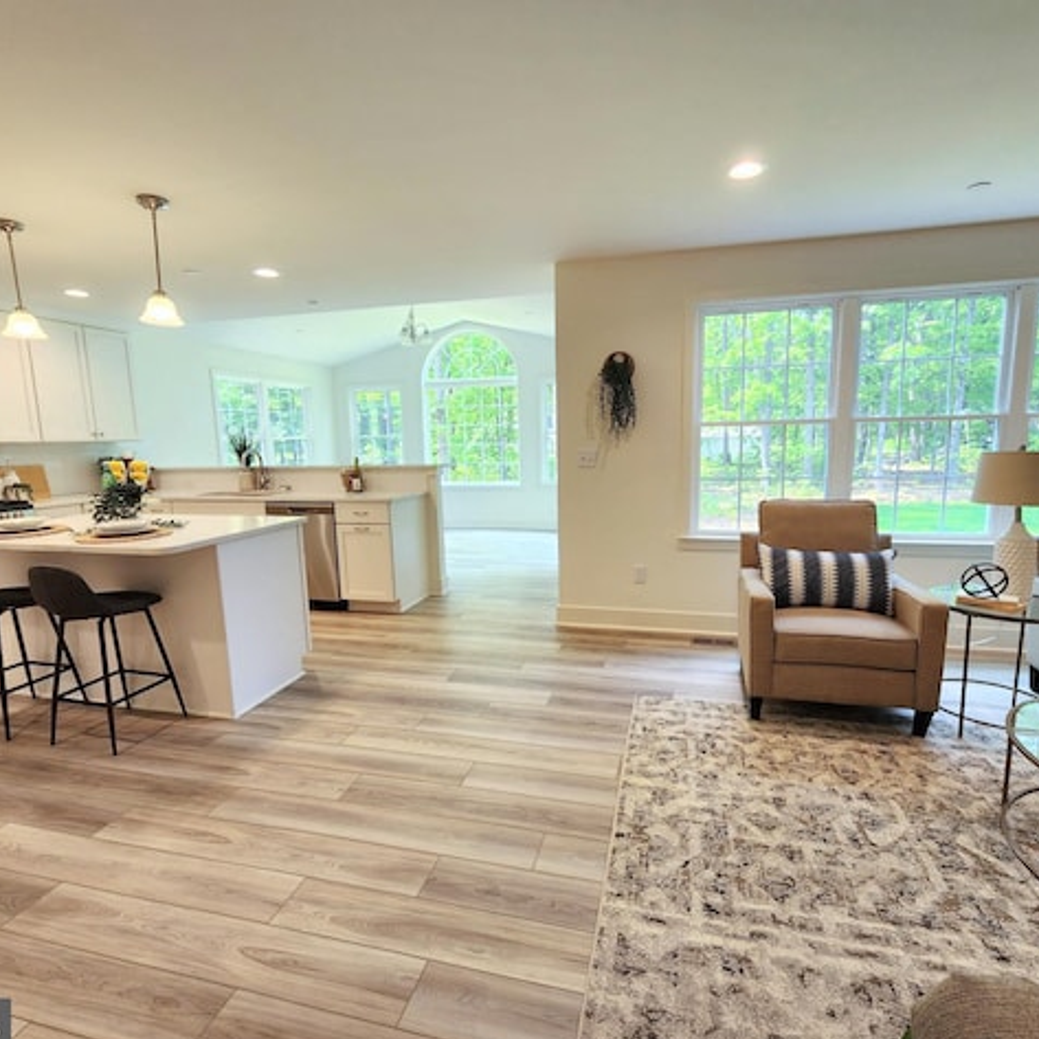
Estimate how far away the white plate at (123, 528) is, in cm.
280.7
